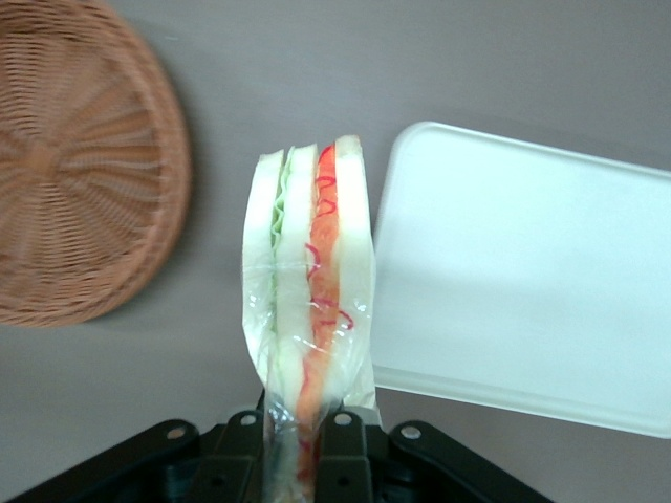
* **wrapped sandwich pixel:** column 309, row 283
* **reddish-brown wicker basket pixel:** column 72, row 167
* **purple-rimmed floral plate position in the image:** Purple-rimmed floral plate not found
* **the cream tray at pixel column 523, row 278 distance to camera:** 40.3 centimeters
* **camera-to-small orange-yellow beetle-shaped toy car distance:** Not visible
